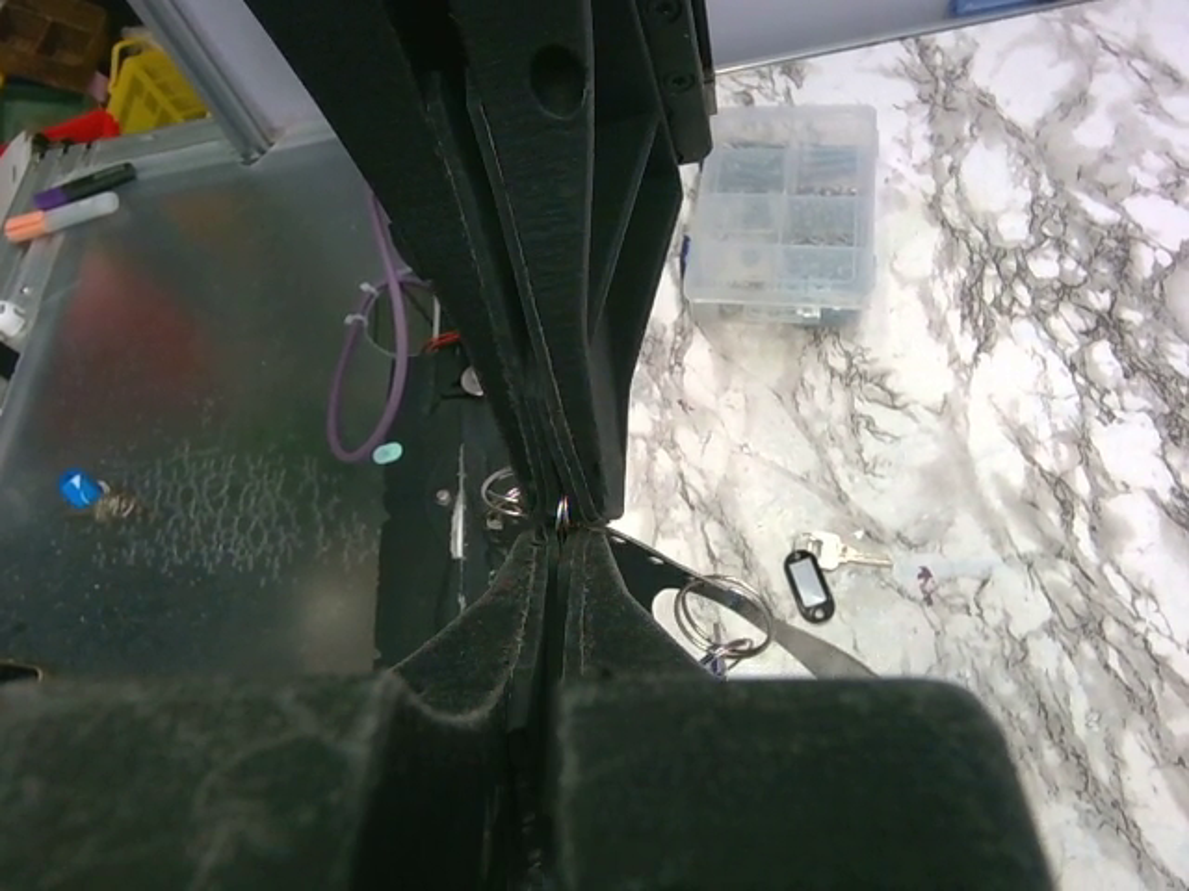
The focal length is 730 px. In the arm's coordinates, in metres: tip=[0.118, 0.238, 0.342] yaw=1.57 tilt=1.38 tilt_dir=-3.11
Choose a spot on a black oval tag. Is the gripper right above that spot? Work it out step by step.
Black oval tag: at (812, 581)
Going straight down, the gripper lands at: (679, 746)
Offset right in the image ≈ 0.091 m
Offset up in the image ≈ 0.096 m
Image right, in the arm's axes = (cos(yaw), sin(yaw)) = (cos(1.57), sin(1.57)) = (0.001, 1.000)
Image up, in the arm's axes = (-sin(yaw), cos(yaw)) = (-1.000, 0.001)
Move = offset right × image right + offset up × image up = 0.091 × (0.001, 1.000) + 0.096 × (-1.000, 0.001) = (-0.096, 0.091) m
New position = tip + move = (0.118, 0.238) + (-0.096, 0.091) = (0.022, 0.329) m
Distance to move = √((-0.096)² + 0.091²) = 0.132 m
Lined up (within 0.02 m)? 0.132 ≥ 0.02, so no
